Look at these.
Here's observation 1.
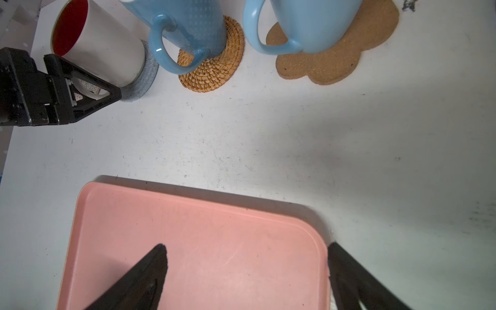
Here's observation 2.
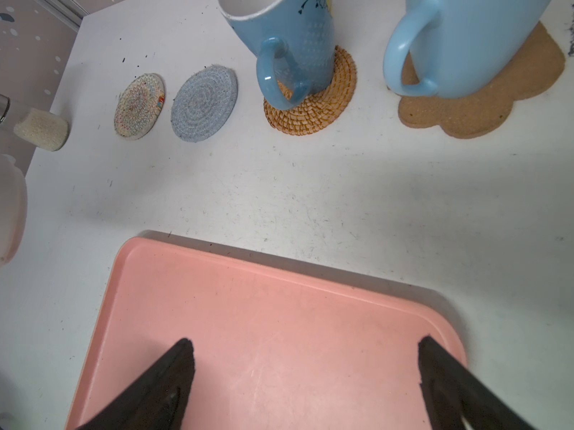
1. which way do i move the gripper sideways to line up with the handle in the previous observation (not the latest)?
left
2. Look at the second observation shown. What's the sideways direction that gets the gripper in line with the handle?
right
